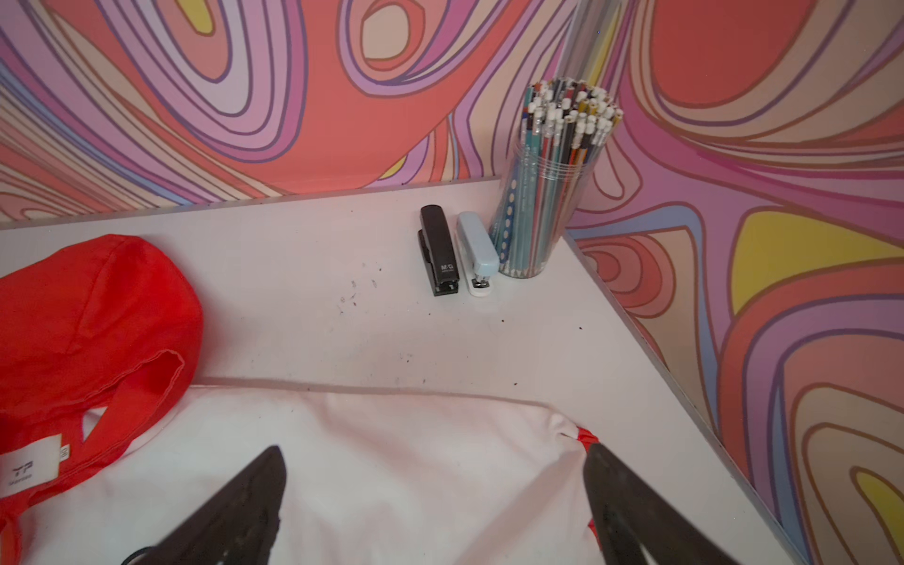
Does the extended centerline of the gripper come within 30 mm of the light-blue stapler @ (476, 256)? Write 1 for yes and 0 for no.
0
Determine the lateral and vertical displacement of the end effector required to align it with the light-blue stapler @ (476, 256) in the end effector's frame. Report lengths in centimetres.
right 3.6, down 4.7
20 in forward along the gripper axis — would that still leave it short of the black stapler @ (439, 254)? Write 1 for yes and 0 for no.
0
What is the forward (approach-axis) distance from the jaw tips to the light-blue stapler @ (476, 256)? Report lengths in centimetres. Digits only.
27.1
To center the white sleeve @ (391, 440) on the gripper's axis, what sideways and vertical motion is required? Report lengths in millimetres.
left 45, down 149
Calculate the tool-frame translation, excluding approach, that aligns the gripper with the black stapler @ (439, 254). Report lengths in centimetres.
left 0.6, down 4.7
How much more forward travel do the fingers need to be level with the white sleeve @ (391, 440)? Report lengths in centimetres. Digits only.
12.5
